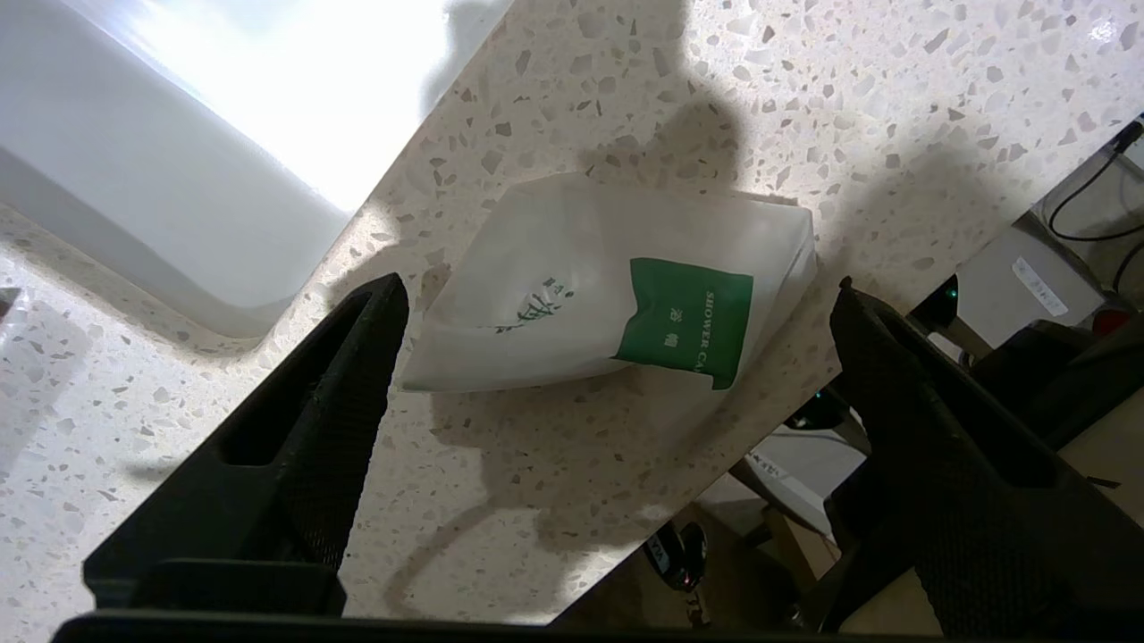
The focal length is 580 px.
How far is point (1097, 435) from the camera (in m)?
0.221
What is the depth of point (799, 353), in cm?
16.1
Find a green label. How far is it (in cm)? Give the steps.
Position in the image: (685, 329)
Opposite edges: (674, 368), (694, 265)
Size in pixels = √((694 − 674)² + (368 − 265)²) = 105 px
Real size ≈ 2.1 cm
Depth = focal length × real size / size in pixels = 580 × 2.1 / 105 = 11.6 cm
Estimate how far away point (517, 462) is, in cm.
17.1
